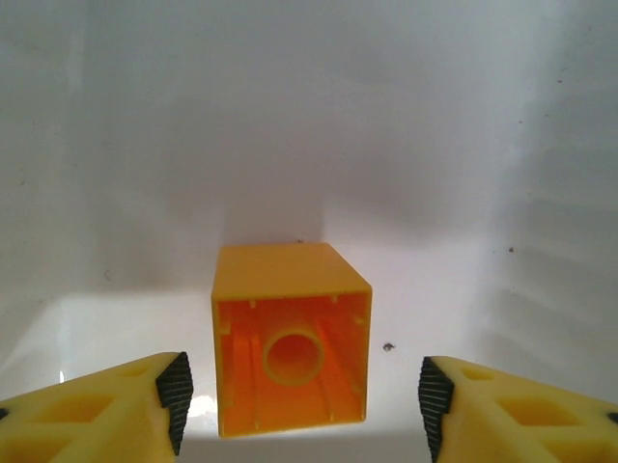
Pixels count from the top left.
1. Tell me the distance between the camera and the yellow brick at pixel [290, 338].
0.080 m
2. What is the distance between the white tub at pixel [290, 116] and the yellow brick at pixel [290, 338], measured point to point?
0.061 m
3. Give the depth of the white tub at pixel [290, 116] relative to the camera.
0.107 m
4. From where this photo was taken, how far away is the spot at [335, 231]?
0.117 m
